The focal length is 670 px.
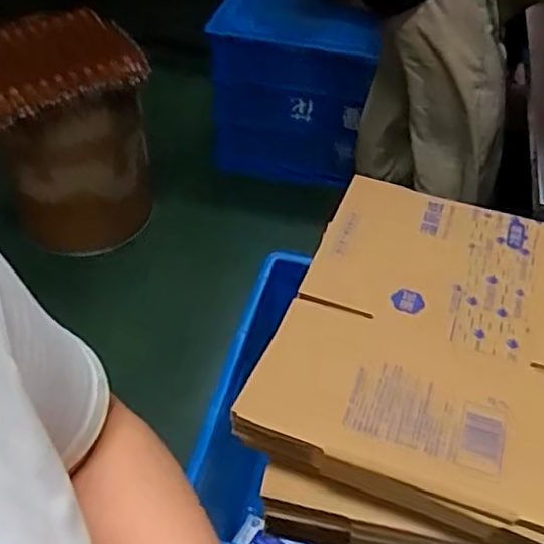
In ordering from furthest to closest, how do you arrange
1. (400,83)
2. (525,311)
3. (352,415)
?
(400,83) > (525,311) > (352,415)

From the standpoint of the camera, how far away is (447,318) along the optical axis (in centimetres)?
44.8

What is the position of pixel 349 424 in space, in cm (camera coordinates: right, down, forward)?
(4.5, 8.7, 38.9)

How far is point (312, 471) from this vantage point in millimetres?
410

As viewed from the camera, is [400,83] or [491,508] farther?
[400,83]

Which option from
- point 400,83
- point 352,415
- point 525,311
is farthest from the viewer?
point 400,83

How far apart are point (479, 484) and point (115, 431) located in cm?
21.4

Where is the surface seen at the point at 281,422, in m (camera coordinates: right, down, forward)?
(0.005, 0.086, 0.389)

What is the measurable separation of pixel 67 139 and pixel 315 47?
69.1 cm

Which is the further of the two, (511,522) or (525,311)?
(525,311)

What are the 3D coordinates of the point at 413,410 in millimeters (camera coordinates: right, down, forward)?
(83, 81, 395)

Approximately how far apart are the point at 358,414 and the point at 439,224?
0.190m

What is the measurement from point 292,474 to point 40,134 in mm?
1408

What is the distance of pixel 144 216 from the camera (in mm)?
1766

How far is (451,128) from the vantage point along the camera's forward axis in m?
1.460

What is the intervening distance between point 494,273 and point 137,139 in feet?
4.557

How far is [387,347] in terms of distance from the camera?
429 mm

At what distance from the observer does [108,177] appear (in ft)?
5.575

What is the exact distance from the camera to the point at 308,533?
422mm

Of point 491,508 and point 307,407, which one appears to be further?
point 307,407

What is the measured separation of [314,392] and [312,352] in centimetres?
2.8

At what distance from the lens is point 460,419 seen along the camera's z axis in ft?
1.293

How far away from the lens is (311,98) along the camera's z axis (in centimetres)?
189.8
